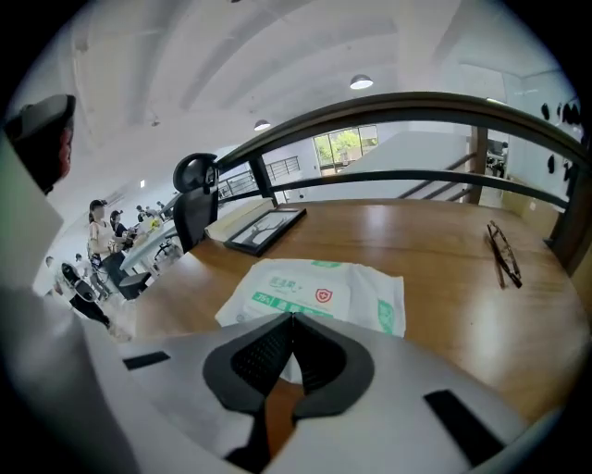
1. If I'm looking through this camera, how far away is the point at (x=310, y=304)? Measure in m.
Roughly 0.117m.
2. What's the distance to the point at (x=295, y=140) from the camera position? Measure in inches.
It's roughly 16.9in from the lens.
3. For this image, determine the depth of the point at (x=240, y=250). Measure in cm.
I'd estimate 31.0cm.
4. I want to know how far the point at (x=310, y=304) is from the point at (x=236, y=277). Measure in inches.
They're about 6.9in apart.
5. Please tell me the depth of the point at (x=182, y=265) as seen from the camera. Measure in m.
Roughly 0.351m.
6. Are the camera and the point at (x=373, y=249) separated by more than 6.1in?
yes
